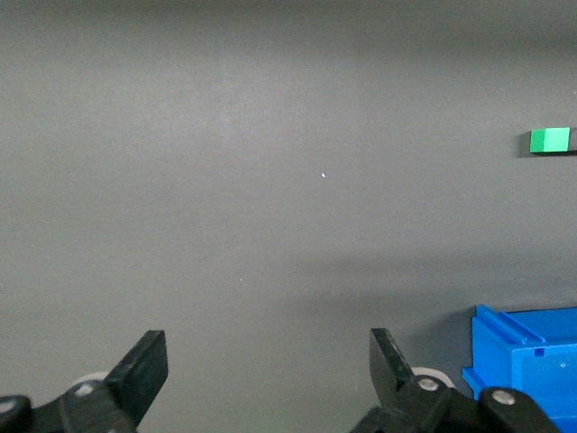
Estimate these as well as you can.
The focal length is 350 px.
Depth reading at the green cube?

53.0 cm

